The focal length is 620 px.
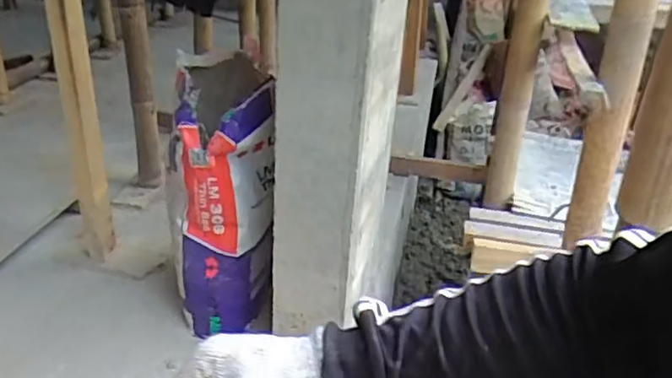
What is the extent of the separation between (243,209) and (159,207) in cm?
64.7

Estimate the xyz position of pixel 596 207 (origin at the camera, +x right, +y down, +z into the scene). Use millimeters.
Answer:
(555, 40, 1327)

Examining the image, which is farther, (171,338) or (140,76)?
(140,76)

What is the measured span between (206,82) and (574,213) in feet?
2.82

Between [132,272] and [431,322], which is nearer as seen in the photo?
[431,322]

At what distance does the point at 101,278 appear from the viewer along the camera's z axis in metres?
1.65

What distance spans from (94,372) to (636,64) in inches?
51.23

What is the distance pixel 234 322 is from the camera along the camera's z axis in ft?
4.89

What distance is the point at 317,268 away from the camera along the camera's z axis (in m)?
1.25

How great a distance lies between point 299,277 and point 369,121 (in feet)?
1.19

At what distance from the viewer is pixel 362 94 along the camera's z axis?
3.380 ft

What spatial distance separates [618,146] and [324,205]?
1.994ft

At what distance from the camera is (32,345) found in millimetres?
1426

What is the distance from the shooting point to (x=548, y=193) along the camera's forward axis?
1.80 meters

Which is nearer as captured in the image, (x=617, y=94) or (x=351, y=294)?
(x=617, y=94)

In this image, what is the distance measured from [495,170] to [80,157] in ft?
3.88

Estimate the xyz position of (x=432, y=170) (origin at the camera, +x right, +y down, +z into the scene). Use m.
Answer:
(0.353, -0.069, 2.276)

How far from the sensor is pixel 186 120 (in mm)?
1236

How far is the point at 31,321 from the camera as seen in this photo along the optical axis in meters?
1.50

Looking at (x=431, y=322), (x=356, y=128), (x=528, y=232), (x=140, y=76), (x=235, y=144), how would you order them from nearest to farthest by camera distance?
1. (x=431, y=322)
2. (x=356, y=128)
3. (x=235, y=144)
4. (x=528, y=232)
5. (x=140, y=76)

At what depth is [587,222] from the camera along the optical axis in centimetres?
135.0

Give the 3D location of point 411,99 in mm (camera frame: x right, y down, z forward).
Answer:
(343, -404, 2824)

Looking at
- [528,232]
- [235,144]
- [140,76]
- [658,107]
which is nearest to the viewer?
[658,107]
